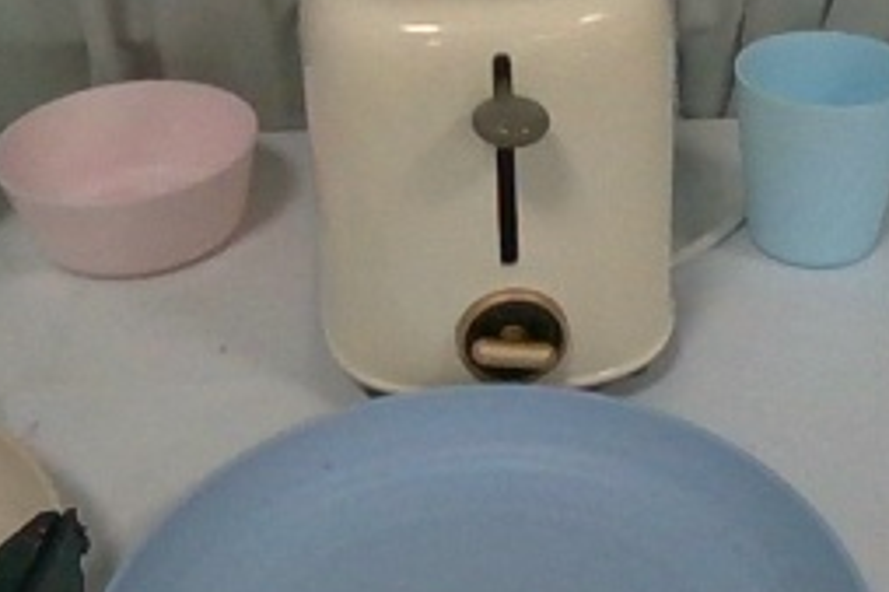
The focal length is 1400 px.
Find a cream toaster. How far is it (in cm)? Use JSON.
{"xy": [488, 99], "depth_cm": 45.9}
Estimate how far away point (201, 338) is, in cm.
57.7
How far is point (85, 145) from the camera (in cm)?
67.2
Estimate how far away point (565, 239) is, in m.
0.487
